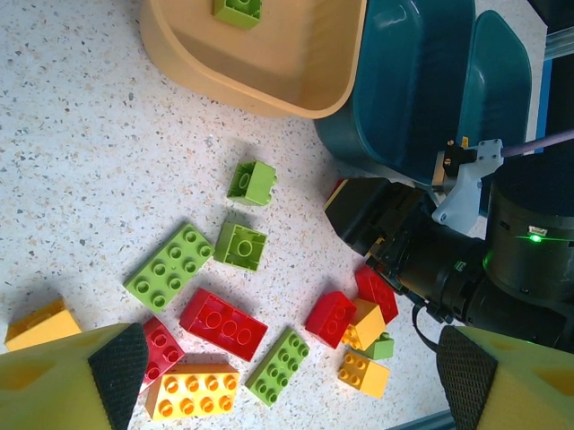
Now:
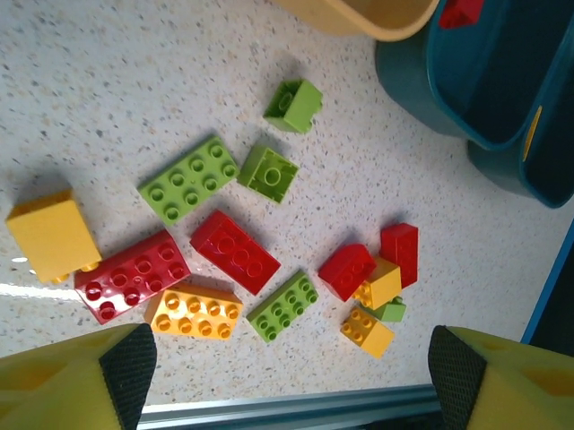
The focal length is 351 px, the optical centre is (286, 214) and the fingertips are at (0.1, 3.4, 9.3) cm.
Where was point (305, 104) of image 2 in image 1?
[262, 180]
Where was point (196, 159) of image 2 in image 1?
[174, 247]
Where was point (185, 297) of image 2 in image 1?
[183, 378]
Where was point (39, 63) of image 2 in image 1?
[23, 193]
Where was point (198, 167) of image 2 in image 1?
[176, 253]
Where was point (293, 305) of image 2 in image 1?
[287, 362]
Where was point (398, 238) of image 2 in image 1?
[371, 277]
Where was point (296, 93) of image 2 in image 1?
[252, 172]
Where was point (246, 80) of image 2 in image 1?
[206, 169]
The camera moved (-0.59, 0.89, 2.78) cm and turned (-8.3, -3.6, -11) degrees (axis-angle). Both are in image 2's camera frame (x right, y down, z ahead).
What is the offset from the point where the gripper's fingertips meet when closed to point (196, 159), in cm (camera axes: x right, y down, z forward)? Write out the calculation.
In image 1: (174, 247)
Lens distortion: small
Without the rotation = (174, 247) rotated by (8.3, 3.6, 11) degrees = (198, 177)
Disparity in y = 177 − 159 = 18 px
Pixels from centre = 177 − 214 = -37 px
Depth = (focal length × move down − pixels from centre × move ahead) ÷ disparity = (351 × 0.89 − (-37) × 2.78) ÷ 18 = (312.39 − (-102.86)) ÷ 18 = 415.25 ÷ 18 = 23.1 cm
Right of the camera = (x − centre x) × depth ÷ focal length = (196 − 286) × 23.1 ÷ 351 = -5.9 cm
Down from the camera = (y − centre y) × depth ÷ focal length = (159 − 214) × 23.1 ÷ 351 = -3.6 cm
From the fingertips = (right, down, depth) − fingertips = (-5.9, -3.6, 23.1) − (0.1, 3.4, 9.3) = (-6.0, -7.0, 13.8) cm
Would the fingertips close on that exact spot? no
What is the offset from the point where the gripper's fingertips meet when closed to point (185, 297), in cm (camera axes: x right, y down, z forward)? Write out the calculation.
In image 1: (183, 378)
Lens distortion: small
Without the rotation = (183, 378) rotated by (8.3, 3.6, 11) degrees = (188, 299)
Disparity in x = 188 − 185 = 3 px, too small to triangulate
Depth by eye ≈ 24.3 cm
Right of the camera = (x − centre x) × depth ÷ focal length = (185 − 286) × 24.3 ÷ 351 = -7.0 cm
Down from the camera = (y − centre y) × depth ÷ focal length = (297 − 214) × 24.3 ÷ 351 = 5.7 cm
From the fingertips = (right, down, depth) − fingertips = (-7.0, 5.7, 24.3) − (0.1, 3.4, 9.3) = (-7.1, 2.3, 15.0) cm
Would the fingertips close on that exact spot? no
